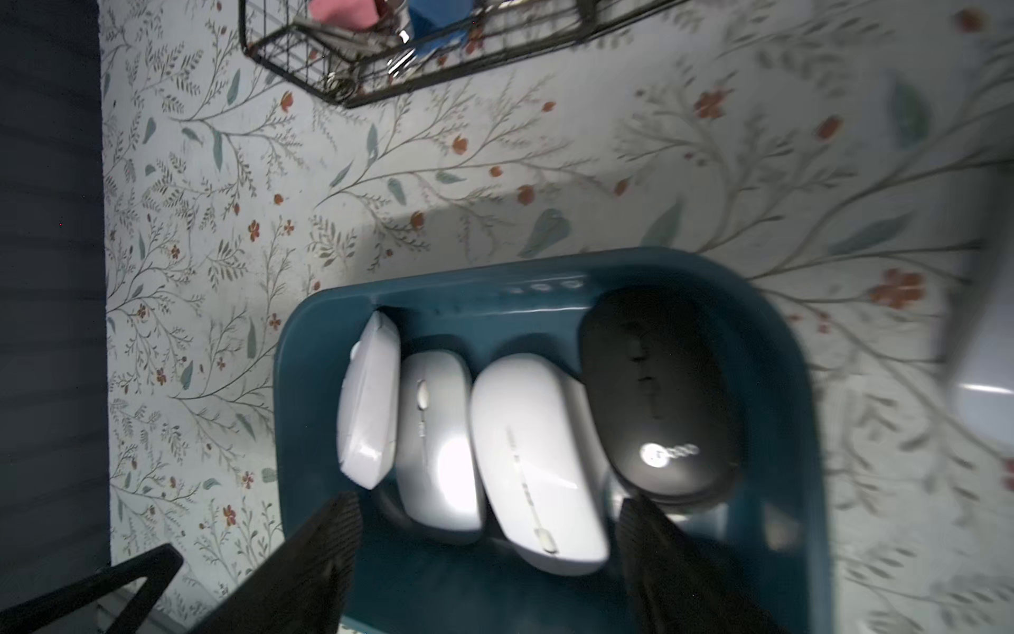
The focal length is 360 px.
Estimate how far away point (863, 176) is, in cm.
15.1
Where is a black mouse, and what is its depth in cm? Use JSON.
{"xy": [657, 401], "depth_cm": 16.0}
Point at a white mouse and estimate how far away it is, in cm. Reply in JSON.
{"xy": [534, 462], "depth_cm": 17.7}
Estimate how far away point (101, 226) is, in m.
0.462
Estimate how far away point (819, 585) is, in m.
0.108
